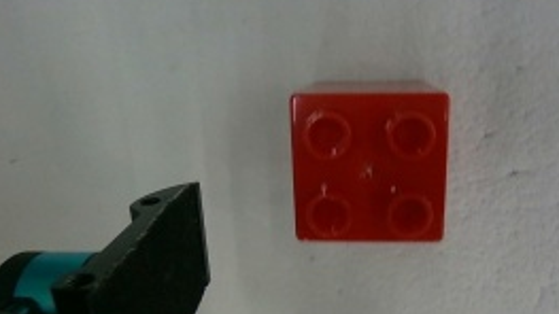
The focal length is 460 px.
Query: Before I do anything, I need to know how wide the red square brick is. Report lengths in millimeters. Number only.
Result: 30
